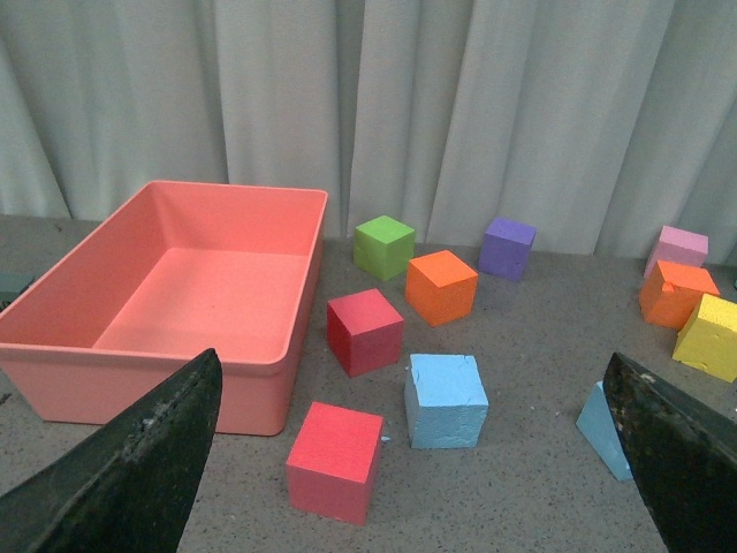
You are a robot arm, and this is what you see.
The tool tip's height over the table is 0.282 m.
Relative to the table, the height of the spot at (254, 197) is 0.092 m.
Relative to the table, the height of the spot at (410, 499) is 0.000 m.
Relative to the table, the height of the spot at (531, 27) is 0.311 m.
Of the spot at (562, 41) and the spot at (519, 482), the spot at (562, 41) is higher.
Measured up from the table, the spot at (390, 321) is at 0.062 m.
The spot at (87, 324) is 0.034 m above the table.
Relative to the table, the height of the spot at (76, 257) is 0.103 m.
